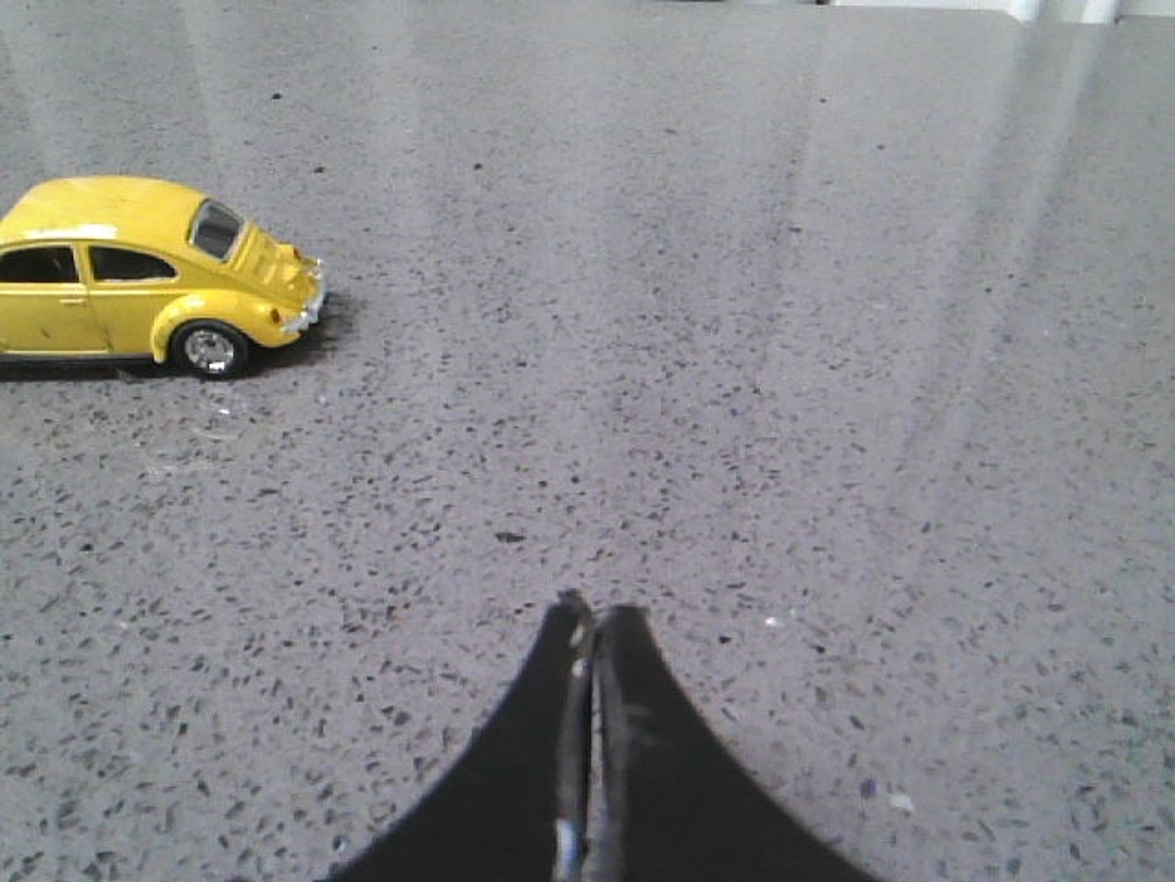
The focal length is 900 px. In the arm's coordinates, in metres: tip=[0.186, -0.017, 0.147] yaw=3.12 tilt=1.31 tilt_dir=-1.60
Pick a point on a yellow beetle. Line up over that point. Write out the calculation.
Yellow beetle: pixel (116, 265)
Spot straight below the gripper: (598, 836)
Error right in the image ~ -0.115 m
Error up in the image ~ 0.128 m
Image right, in the arm's axes = (cos(yaw), sin(yaw)) = (cos(3.12), sin(3.12)) = (-1.000, 0.022)
Image up, in the arm's axes = (-sin(yaw), cos(yaw)) = (-0.022, -1.000)
Move = error right * image right + error up * image up = -0.115 * (-1.000, 0.022) + 0.128 * (-0.022, -1.000) = (0.112, -0.131) m
Target = tip + move = (0.186, -0.017) + (0.112, -0.131) = (0.298, -0.148) m
Length of the move = sqrt(0.112**2 + (-0.131)**2) = 0.172 m
Lined up to begin with (within 0.02 m)? 0.172 >= 0.02, so no
